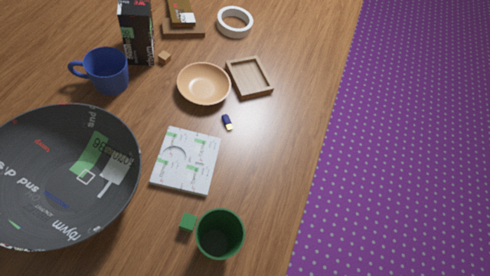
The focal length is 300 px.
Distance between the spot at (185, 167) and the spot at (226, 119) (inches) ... 5
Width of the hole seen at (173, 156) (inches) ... 2
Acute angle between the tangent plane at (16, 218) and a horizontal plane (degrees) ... 41
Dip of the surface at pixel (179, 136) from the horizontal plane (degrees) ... 0
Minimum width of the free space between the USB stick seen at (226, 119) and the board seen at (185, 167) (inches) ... 1
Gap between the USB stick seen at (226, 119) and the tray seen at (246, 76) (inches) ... 2
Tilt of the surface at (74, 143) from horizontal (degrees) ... 35
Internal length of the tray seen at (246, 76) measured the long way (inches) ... 3
